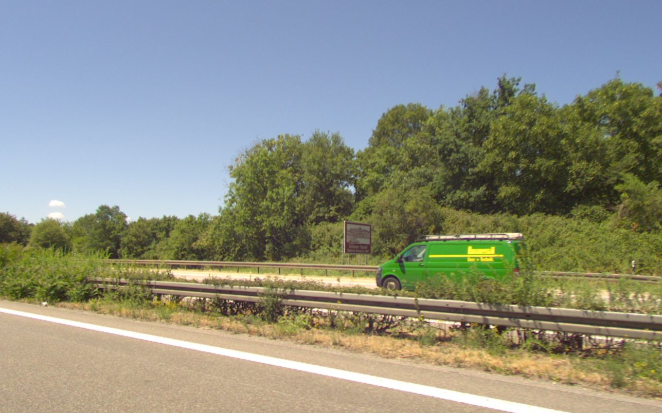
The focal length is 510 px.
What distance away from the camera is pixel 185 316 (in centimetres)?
1102

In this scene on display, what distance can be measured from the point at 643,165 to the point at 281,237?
26.4 metres

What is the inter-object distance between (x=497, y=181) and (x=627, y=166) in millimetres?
7360

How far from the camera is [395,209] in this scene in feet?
113

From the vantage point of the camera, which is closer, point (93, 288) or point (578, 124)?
point (93, 288)

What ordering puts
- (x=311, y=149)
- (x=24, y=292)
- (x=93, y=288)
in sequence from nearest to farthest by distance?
(x=93, y=288)
(x=24, y=292)
(x=311, y=149)

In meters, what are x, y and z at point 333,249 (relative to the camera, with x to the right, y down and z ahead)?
(0.15, 3.37, 41.29)

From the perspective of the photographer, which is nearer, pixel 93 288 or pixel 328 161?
pixel 93 288

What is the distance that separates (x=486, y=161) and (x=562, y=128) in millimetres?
5594

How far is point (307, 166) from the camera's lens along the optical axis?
169 ft

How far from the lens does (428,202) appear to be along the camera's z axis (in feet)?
112

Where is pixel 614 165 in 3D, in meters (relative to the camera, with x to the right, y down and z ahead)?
(16.62, -2.28, 32.31)

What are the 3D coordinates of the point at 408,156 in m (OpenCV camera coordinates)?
(6.27, -3.94, 43.38)

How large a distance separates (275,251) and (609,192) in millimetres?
24454

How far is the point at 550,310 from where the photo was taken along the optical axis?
6975 mm

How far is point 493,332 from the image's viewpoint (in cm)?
734

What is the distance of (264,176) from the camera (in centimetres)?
4653

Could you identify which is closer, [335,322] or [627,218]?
[335,322]

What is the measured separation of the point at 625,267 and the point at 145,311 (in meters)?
9.70

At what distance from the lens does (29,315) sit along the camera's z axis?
1140 cm

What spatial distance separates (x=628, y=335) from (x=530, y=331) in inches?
41.7

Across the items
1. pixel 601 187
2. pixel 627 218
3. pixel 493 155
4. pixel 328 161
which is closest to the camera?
pixel 627 218

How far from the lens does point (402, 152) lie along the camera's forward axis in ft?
143
